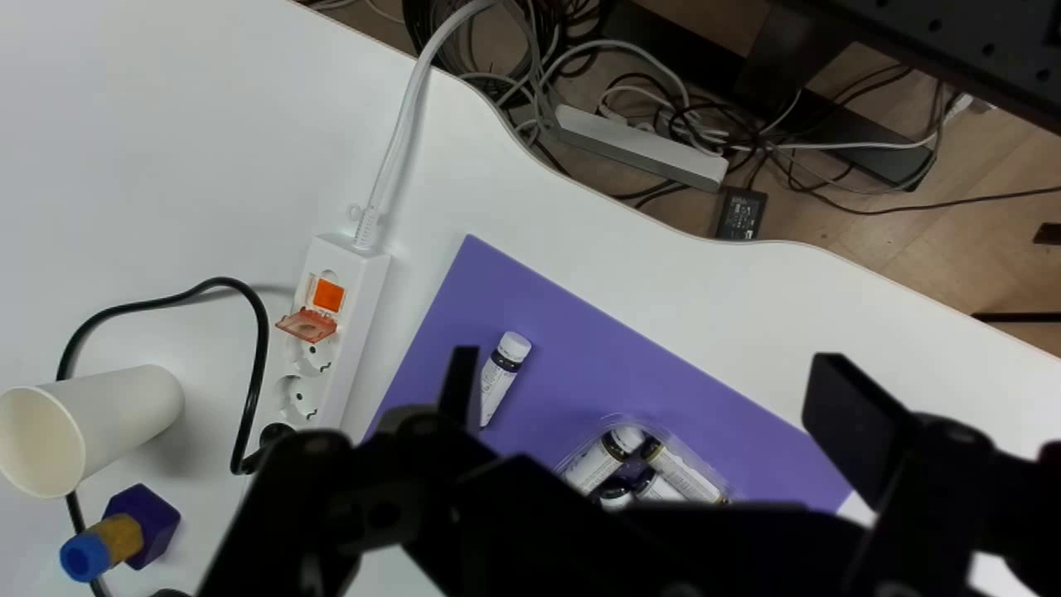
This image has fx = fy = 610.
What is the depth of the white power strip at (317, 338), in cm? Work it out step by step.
True span ≈ 15.6 cm
Opposite edges: (291, 425), (349, 237)
Apparent span = √((349 − 291)² + (425 − 237)²) = 197 px
Distance from the camera = focal length × true span ÷ apparent span = 610 × 15.6 ÷ 197 = 48.3 cm
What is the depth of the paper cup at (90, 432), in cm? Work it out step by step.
True span ≈ 7.3 cm
Opposite edges: (82, 377), (97, 470)
Apparent span = √((97 − 82)² + (470 − 377)²) = 94 px
Distance from the camera = focal length × true span ÷ apparent span = 610 × 7.3 ÷ 94 = 47.4 cm
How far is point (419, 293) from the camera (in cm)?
47.1
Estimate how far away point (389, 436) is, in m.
0.12
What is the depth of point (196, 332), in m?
0.53
